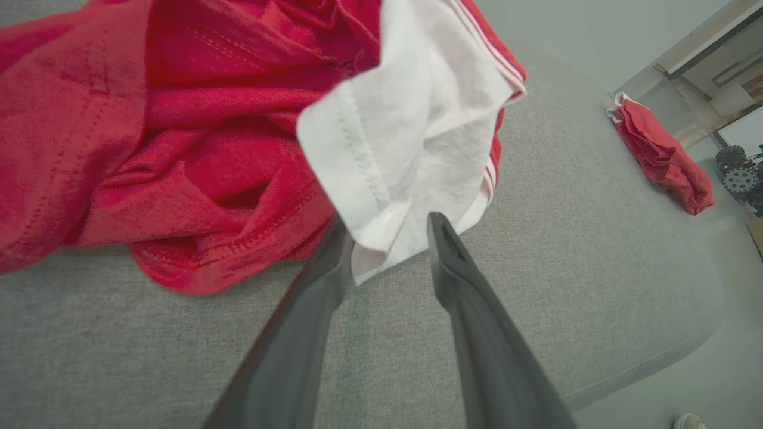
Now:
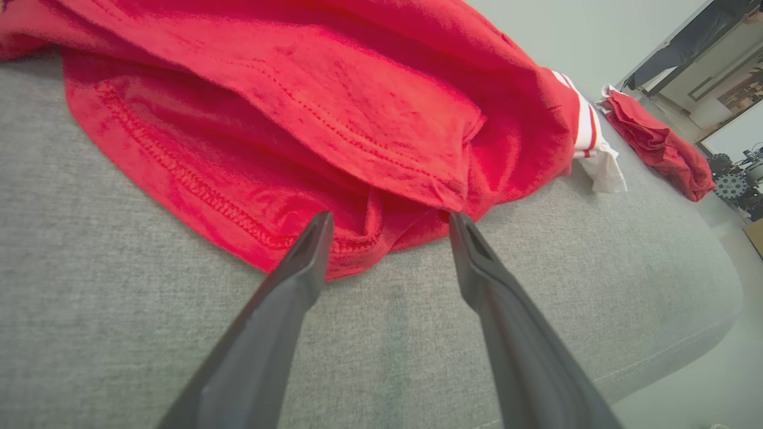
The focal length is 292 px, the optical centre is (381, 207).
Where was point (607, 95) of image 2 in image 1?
[619, 104]
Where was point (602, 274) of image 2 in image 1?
[584, 302]
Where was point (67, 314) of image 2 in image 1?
[139, 366]
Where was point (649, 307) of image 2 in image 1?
[625, 330]
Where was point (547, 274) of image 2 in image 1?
[533, 306]
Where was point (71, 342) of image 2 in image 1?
[145, 387]
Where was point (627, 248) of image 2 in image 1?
[614, 274]
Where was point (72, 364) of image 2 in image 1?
[148, 405]
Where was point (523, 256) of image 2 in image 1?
[512, 290]
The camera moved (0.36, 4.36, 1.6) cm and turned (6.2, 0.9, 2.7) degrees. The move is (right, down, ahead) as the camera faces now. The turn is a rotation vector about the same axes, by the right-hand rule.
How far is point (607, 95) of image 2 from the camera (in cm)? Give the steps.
Match in image 1: (619, 104)
Lens distortion: small
Corrected for the turn = (619, 104) rotated by (-6.2, -0.9, -2.7) degrees = (600, 129)
Parallax in y = 129 - 95 = 34 px
Pixels from centre = 129 - 207 = -78 px
Depth = (focal length * move down - pixels from centre * move ahead) / parallax = (292 * 4.36 - (-78) * 1.6) / 34 = (1273.12 - (-124.8)) / 34 = 1397.92 / 34 = 41.1 cm
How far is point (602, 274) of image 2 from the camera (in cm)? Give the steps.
Match in image 1: (584, 302)
Lens distortion: small
Corrected for the turn = (584, 302) rotated by (-6.2, -0.9, -2.7) degrees = (590, 327)
Parallax in y = 327 - 274 = 53 px
Pixels from centre = 327 - 207 = 120 px
Depth = (focal length * move down - pixels from centre * move ahead) / parallax = (292 * 4.36 - 120 * 1.6) / 53 = (1273.12 - 192) / 53 = 1081.12 / 53 = 20.4 cm
